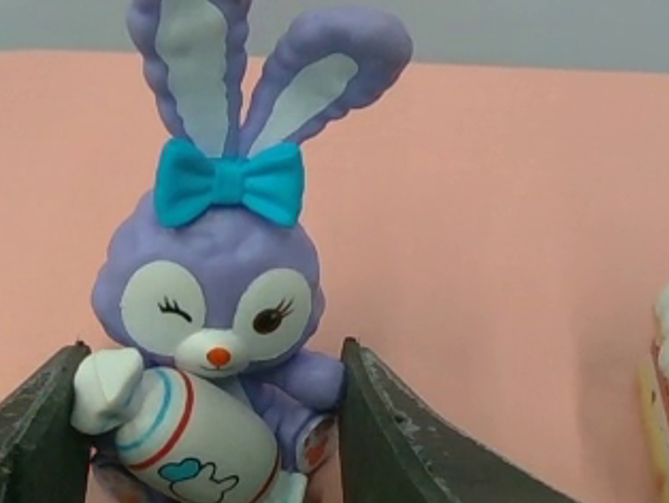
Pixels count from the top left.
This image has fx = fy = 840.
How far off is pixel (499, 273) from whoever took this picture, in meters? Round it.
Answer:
0.19
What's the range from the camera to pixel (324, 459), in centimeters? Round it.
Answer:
15
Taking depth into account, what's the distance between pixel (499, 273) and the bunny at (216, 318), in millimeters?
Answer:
85
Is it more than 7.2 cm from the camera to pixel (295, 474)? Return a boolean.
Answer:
True
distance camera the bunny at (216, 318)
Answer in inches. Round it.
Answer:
5
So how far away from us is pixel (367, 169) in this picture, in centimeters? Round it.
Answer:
22
